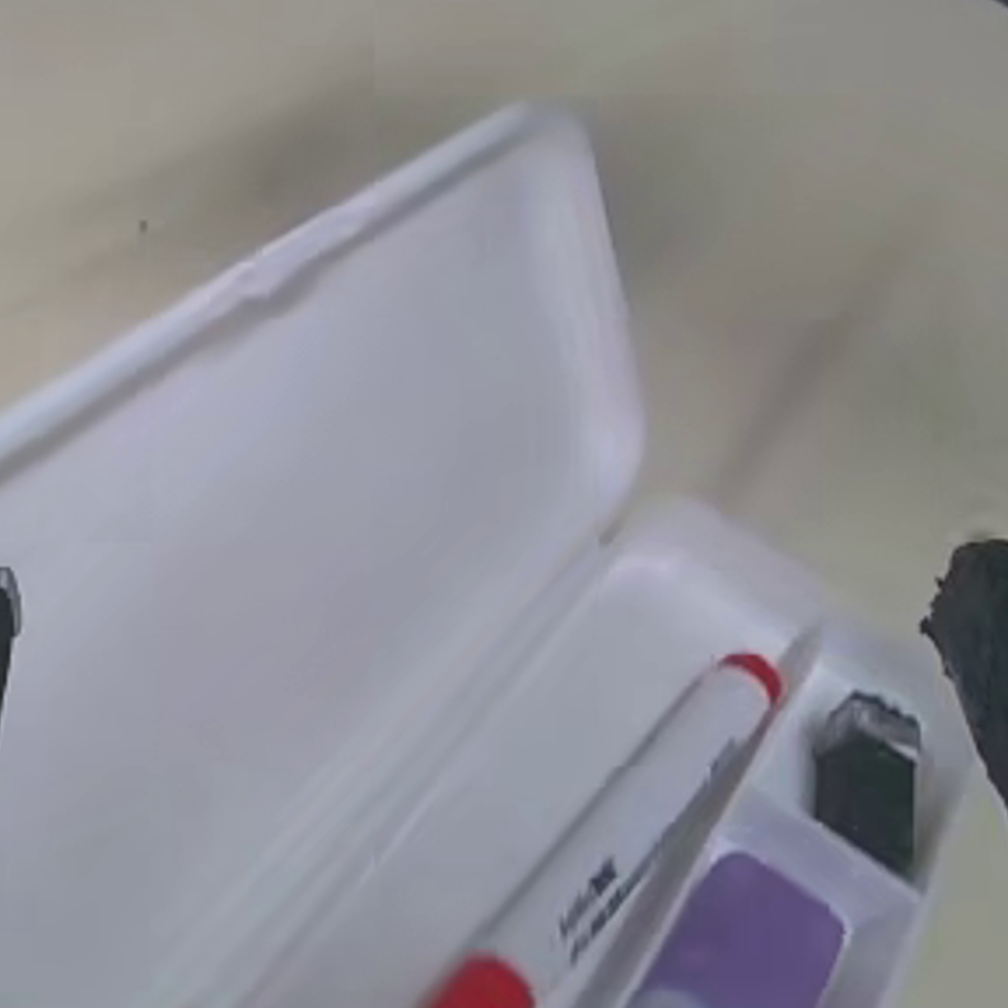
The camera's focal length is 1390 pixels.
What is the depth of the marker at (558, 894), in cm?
22.7
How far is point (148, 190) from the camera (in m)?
0.361
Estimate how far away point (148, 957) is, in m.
0.202
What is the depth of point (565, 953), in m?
0.227
